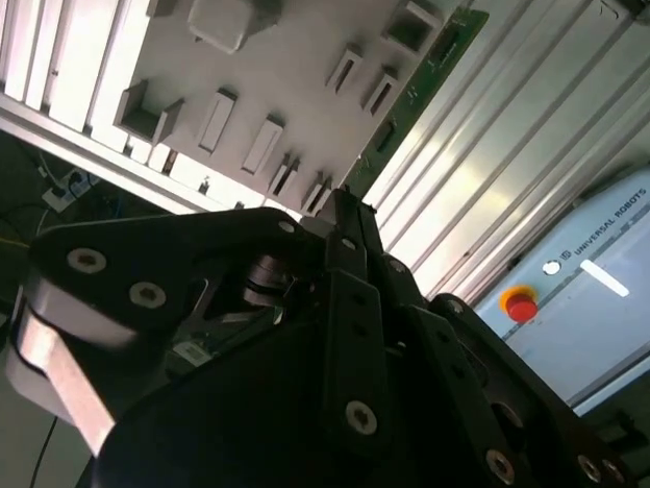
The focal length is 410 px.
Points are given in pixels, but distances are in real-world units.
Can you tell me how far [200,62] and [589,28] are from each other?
32.0 cm

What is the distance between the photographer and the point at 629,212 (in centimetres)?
38.0

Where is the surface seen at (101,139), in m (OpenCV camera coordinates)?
(-0.214, -0.100, 0.389)

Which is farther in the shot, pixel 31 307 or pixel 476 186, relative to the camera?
pixel 476 186

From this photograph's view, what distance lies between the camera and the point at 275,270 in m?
0.114

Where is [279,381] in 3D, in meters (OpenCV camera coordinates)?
(-0.008, 0.024, 0.074)

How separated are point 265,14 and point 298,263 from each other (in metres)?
0.218

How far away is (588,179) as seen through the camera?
1.311 ft

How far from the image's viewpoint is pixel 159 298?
0.075 metres

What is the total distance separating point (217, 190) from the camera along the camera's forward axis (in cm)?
41.7

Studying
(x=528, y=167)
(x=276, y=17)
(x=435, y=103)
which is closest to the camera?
(x=276, y=17)

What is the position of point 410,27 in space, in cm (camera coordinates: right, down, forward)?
(6.4, -16.2, 30.6)

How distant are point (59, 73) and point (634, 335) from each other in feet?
2.153

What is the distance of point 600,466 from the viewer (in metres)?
0.085

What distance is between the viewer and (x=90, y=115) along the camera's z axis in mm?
381

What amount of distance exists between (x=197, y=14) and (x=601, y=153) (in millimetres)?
373

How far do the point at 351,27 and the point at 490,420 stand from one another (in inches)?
12.84

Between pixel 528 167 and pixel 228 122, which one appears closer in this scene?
pixel 228 122

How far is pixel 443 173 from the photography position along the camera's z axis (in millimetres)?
401

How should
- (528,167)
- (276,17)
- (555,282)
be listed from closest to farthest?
(276,17)
(528,167)
(555,282)

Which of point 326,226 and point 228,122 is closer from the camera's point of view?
point 326,226

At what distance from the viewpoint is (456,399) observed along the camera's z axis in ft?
0.254

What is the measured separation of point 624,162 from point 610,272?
0.366 feet
